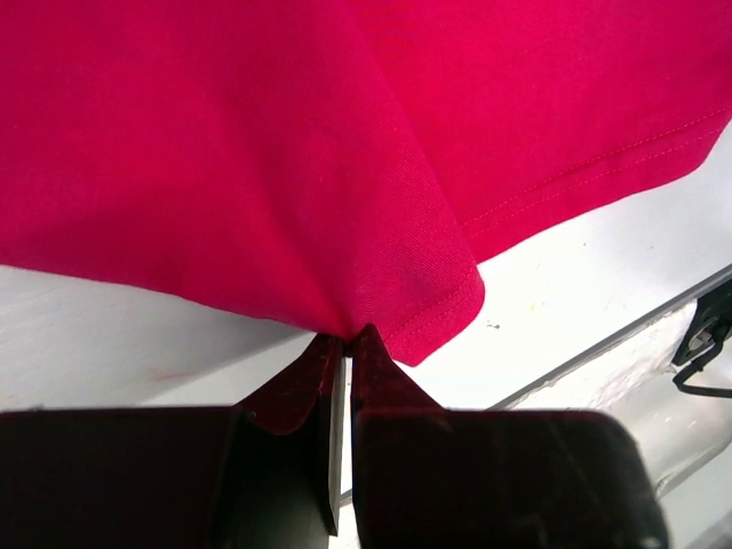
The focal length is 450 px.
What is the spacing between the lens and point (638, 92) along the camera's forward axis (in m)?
0.16

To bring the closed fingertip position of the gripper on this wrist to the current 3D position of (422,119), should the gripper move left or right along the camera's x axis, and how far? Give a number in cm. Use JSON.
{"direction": "right", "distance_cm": 2.1}

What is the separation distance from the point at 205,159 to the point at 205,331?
0.171 feet

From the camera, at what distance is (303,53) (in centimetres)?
10.3

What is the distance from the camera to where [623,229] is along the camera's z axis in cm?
22.0

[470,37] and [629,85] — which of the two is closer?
[470,37]

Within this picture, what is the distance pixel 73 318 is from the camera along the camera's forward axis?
0.365 ft

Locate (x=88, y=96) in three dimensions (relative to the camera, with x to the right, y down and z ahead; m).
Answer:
(-0.056, -0.037, 0.088)

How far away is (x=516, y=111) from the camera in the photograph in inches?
5.69

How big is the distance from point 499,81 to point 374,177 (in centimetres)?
5.0

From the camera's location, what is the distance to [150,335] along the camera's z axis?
125 millimetres

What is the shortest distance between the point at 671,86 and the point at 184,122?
0.18 meters

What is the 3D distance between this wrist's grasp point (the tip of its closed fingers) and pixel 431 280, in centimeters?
3.2

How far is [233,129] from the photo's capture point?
0.348 ft

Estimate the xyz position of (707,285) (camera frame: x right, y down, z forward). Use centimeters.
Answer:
(24.7, 0.3, 32.3)

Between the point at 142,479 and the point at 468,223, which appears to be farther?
the point at 468,223

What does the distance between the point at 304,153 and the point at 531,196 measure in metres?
0.09

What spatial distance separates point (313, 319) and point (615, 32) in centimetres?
13.6

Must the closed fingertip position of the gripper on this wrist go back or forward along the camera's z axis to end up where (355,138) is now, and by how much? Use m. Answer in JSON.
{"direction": "back", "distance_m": 0.030}

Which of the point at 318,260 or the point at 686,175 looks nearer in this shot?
the point at 318,260

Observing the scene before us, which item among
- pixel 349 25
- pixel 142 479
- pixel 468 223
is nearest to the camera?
pixel 142 479

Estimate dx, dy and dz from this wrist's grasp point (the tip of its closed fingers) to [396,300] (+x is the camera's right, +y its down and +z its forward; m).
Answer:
(0.015, -0.010, 0.003)

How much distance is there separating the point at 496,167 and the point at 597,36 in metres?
0.05

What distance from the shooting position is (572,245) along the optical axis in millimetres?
206

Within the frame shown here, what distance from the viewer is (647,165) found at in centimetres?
18.6

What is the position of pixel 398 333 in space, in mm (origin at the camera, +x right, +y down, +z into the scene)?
(10, 19, 160)

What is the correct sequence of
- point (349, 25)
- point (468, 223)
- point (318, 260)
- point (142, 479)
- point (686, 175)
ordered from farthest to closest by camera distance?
point (686, 175), point (468, 223), point (318, 260), point (349, 25), point (142, 479)
